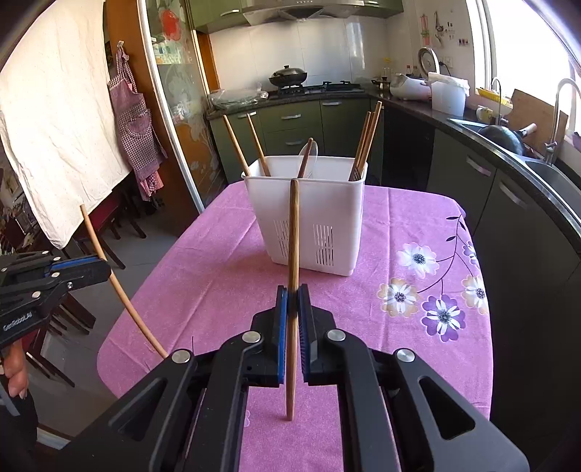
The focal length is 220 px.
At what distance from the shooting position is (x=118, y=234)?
187.5 cm

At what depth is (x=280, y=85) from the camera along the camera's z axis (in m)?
1.538

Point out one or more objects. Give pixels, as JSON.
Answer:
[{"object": "dark wooden chopstick", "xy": [293, 232]}]

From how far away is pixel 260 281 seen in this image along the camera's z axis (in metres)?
0.339

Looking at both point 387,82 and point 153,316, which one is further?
point 387,82

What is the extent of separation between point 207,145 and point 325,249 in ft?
5.361

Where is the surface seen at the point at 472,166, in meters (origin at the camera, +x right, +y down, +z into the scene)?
(0.652, -0.260, 0.562)

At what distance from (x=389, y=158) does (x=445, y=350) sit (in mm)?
1454

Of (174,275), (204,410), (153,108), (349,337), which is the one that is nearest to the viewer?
(204,410)

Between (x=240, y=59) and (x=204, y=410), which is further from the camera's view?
(x=240, y=59)

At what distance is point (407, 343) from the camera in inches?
8.90

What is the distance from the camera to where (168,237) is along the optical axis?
5.661ft

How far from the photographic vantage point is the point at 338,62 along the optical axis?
5.283ft

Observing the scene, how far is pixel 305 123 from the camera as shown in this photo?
61.90 inches

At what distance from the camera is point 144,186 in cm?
115.8

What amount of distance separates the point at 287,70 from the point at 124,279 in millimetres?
2124

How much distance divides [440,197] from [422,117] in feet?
2.200

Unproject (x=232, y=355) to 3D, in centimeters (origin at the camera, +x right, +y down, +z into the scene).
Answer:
(-2.0, 4.1, 6.9)
